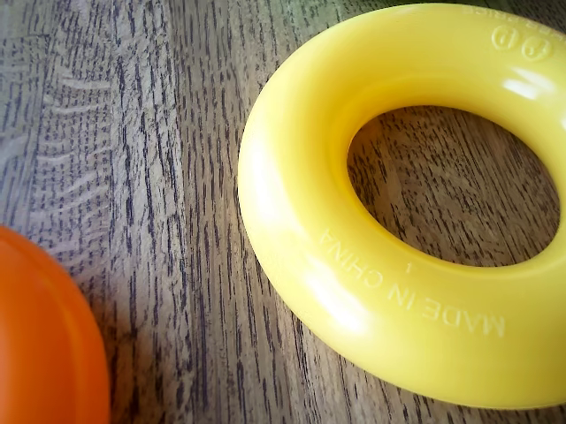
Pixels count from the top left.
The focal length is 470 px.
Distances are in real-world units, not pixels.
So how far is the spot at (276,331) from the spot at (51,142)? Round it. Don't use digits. Eight centimetres.
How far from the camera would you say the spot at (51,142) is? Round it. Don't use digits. Thirteen centimetres.
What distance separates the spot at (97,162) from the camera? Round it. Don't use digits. Thirteen centimetres.
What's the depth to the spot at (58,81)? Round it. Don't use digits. Fourteen centimetres.
